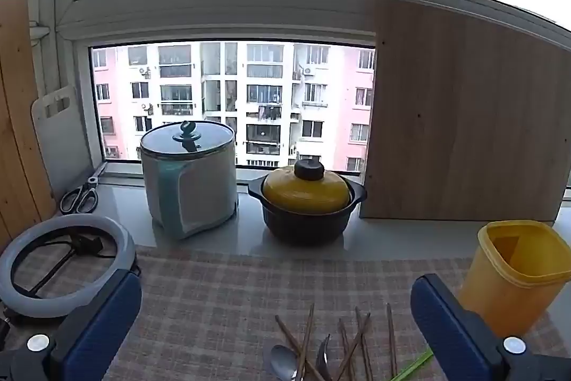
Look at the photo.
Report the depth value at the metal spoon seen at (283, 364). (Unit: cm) 33.6 centimeters
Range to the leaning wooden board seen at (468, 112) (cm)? 53.1 centimeters
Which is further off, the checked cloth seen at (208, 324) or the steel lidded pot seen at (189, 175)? the steel lidded pot
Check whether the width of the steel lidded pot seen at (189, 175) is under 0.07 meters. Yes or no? no
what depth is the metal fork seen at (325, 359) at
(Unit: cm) 33.7 centimeters
